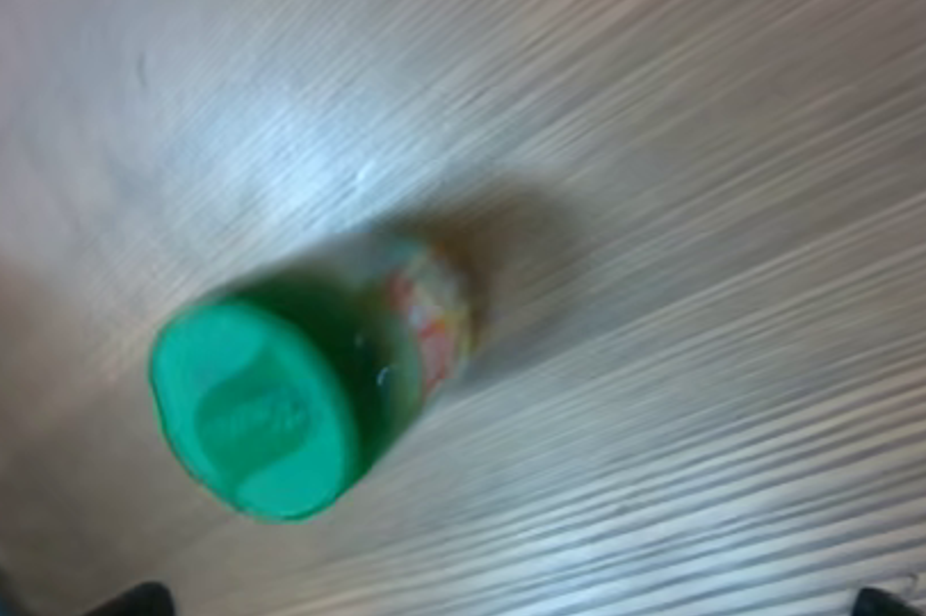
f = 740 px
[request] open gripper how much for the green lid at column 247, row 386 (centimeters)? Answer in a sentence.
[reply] Side to side, the width of the green lid at column 247, row 386 is about 6.1 centimeters.
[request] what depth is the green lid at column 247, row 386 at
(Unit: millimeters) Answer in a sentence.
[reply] Relative to the camera, the green lid at column 247, row 386 sits at a depth of 188 millimeters.
